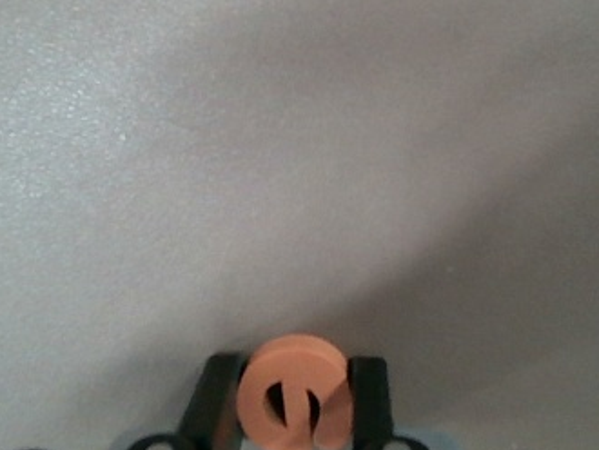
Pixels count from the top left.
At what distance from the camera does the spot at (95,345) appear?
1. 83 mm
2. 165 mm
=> 2. 165 mm
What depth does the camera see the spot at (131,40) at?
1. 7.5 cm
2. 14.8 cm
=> 2. 14.8 cm
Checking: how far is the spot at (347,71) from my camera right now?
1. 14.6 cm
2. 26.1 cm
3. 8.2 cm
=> 1. 14.6 cm
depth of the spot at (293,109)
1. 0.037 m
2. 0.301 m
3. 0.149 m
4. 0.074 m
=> 3. 0.149 m
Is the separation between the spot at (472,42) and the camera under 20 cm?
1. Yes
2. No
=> 1. Yes
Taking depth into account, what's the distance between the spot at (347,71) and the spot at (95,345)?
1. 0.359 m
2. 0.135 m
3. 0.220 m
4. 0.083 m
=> 4. 0.083 m
